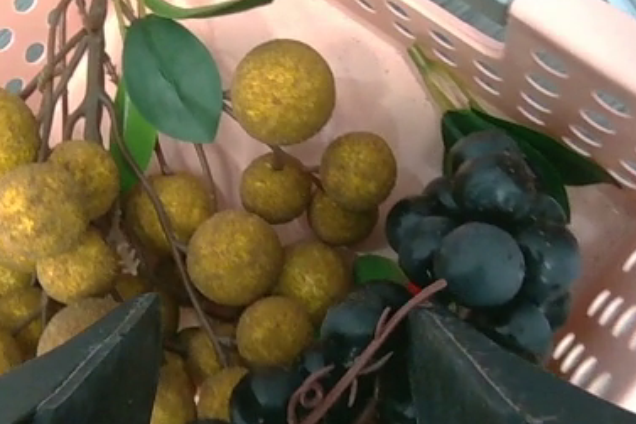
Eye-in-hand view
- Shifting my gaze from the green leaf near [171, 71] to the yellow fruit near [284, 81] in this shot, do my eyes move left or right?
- right
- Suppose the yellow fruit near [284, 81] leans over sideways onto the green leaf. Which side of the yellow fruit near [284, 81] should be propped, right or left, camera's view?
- left
